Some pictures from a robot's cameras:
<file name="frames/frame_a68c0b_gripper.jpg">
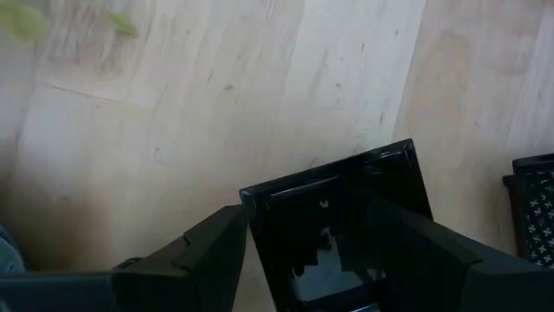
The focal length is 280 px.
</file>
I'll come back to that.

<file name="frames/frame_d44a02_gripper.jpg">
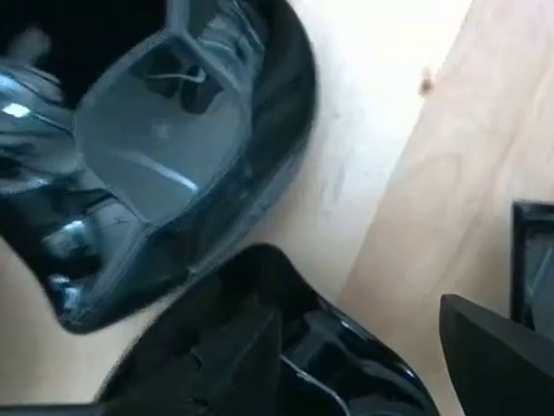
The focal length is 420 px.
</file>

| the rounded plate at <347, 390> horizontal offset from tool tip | 3 mm left |
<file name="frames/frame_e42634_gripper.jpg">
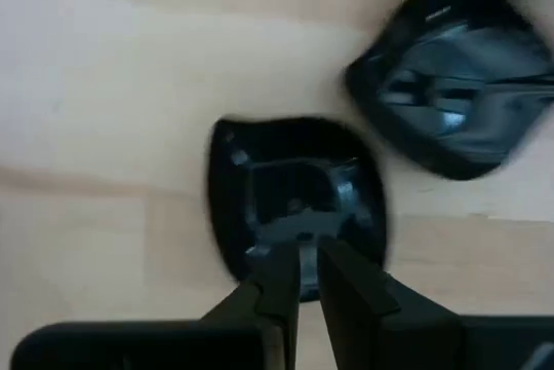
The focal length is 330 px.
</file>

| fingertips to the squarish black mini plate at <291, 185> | 53 mm |
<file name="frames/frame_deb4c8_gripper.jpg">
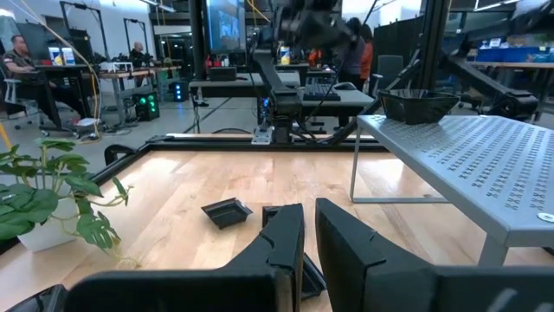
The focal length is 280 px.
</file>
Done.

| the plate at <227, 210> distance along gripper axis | 302 mm |
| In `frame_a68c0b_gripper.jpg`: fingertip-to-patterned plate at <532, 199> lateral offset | 83 mm right |
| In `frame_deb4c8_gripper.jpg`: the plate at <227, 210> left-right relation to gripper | Left |
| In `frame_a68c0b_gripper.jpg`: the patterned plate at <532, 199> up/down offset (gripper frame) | 7 mm up |
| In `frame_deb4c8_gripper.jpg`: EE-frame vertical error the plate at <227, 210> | 179 mm down |
